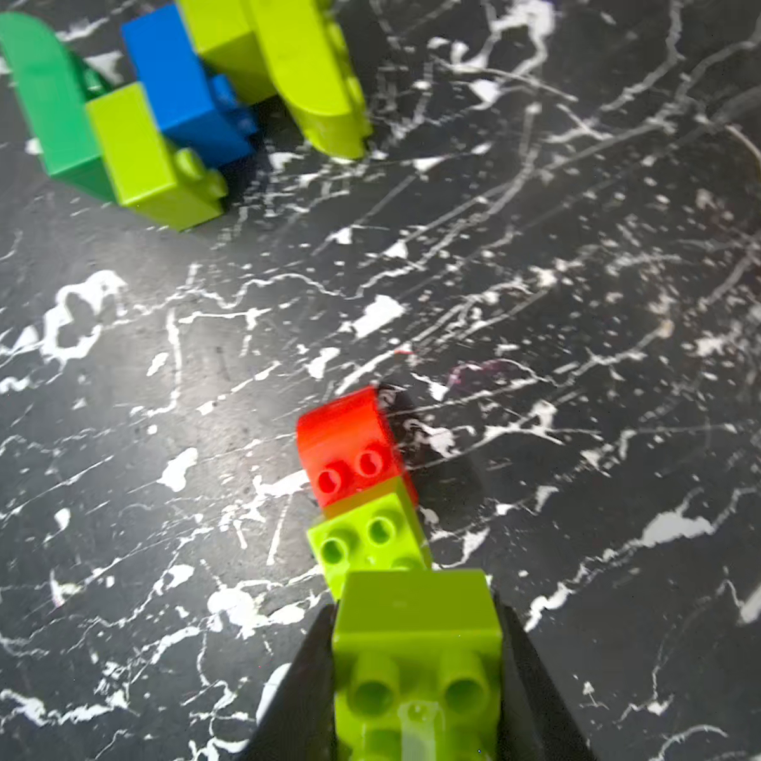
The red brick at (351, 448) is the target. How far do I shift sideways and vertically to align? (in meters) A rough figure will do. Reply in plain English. 0.03 m to the left and 0.00 m up, then it's aligned.
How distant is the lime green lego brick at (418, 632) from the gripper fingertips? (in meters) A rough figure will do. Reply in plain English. I'd put it at 0.02 m.
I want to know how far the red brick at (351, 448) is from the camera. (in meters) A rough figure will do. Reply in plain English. 0.15 m.
